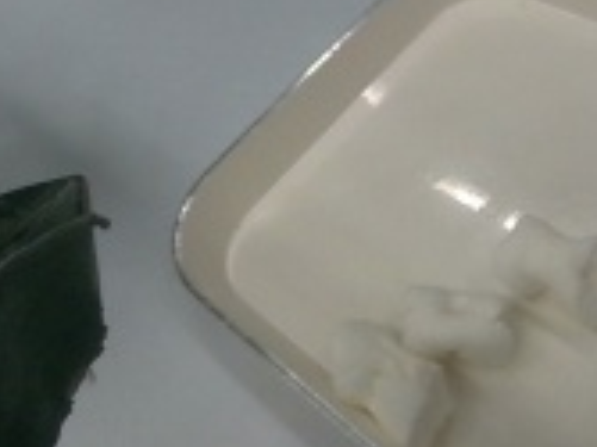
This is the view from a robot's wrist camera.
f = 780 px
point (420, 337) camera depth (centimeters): 18.7
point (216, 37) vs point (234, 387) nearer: point (234, 387)
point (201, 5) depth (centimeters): 31.6
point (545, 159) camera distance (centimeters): 21.3
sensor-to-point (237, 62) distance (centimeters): 28.8
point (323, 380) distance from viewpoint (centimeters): 19.6
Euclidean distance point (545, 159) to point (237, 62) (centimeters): 12.6
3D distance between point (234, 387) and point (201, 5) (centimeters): 16.8
